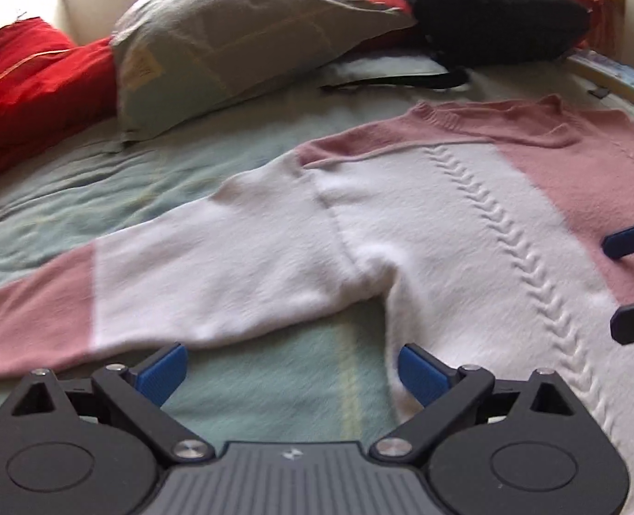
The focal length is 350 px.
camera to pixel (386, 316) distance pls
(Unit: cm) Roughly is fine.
Approx. 17cm.
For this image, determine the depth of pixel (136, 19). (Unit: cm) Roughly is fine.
Approx. 47cm.
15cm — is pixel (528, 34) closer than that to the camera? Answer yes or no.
No.
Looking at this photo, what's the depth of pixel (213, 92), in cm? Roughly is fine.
Approx. 40cm.
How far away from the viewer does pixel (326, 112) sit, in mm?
Approx. 362mm.
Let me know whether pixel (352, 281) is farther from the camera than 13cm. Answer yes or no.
Yes.
